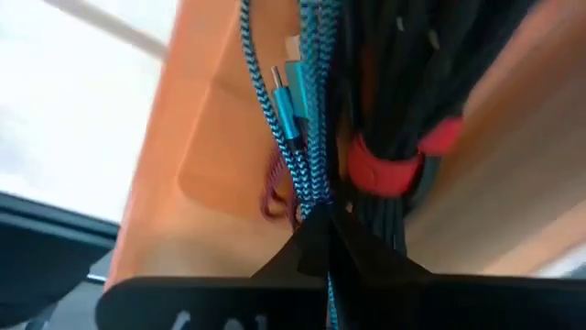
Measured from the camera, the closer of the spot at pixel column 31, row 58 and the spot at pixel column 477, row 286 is the spot at pixel column 477, row 286.
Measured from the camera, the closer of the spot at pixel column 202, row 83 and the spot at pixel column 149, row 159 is the spot at pixel column 202, row 83.
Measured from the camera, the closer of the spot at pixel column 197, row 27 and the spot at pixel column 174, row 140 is the spot at pixel column 197, row 27.
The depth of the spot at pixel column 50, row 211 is 18.4 centimetres.
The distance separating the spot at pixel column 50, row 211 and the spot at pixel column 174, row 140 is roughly 10.9 centimetres.
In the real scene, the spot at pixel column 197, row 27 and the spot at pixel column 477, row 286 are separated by 12.1 centimetres, point to point.
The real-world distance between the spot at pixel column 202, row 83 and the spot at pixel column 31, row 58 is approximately 7.5 centimetres.
